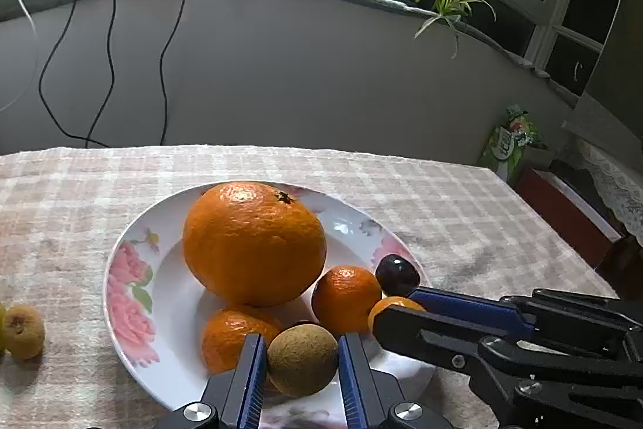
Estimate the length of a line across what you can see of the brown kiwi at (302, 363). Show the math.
Actual size ≈ 2.6 cm
Edge pixels: (302, 324), (302, 397)
Size in pixels = 397 - 324 = 73 px
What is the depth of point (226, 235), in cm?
15.1
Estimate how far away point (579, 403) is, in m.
0.064
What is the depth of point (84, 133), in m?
0.492
